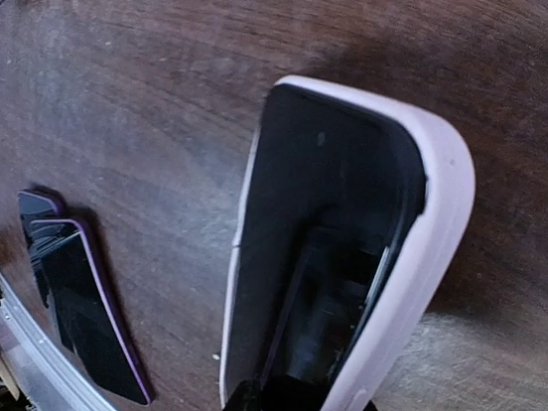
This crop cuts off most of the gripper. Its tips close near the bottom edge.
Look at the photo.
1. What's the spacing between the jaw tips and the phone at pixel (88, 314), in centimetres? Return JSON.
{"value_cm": 17.2}
